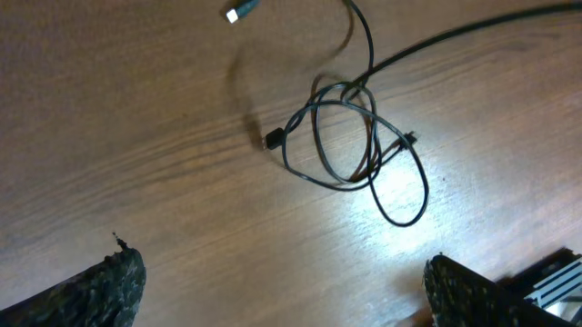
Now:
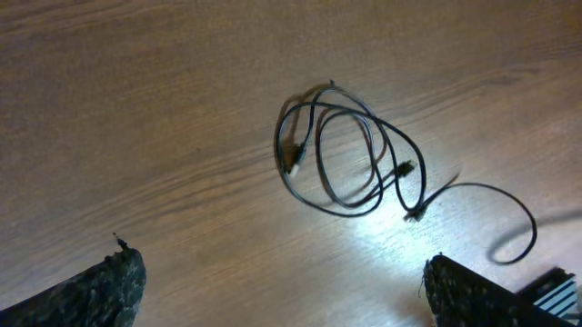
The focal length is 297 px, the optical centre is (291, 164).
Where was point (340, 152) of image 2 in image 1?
[338, 121]
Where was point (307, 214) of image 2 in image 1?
[301, 187]
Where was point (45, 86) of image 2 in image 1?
[15, 42]
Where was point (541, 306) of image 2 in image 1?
[545, 289]
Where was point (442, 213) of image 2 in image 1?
[445, 189]
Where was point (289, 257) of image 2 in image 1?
[283, 230]
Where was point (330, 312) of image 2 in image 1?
[325, 288]
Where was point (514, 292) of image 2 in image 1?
[517, 272]
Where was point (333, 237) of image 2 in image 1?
[328, 211]
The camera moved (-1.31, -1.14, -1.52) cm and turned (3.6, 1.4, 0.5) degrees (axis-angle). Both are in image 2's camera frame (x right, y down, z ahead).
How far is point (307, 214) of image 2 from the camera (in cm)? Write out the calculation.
Same point in image 1: (301, 187)
Lens distortion: small
Without the rotation = (301, 187) rotated by (-3.6, -1.4, -0.5) degrees = (294, 206)
Parallax in x = 294 − 307 = -13 px
Pixels from centre = 294 − 291 = 3 px
Depth = (focal length × move right − pixels from centre × move ahead) ÷ parallax = (297 × (-1.31) − 3 × (-1.52)) ÷ (-13) = (-389.07 − (-4.56)) ÷ (-13) = -384.51 ÷ (-13) = 29.6 cm
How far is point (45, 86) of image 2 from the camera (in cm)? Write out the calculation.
Same point in image 1: (15, 42)
Lens distortion: small
Without the rotation = (15, 42) rotated by (-3.6, -1.4, -0.5) degrees = (7, 63)
Parallax in x = 7 − 45 = -38 px
Pixels from centre = 7 − 291 = -284 px
Depth = (focal length × move right − pixels from centre × move ahead) ÷ parallax = (297 × (-1.31) − (-284) × (-1.52)) ÷ (-38) = (-389.07 − 431.68) ÷ (-38) = -820.75 ÷ (-38) = 21.6 cm
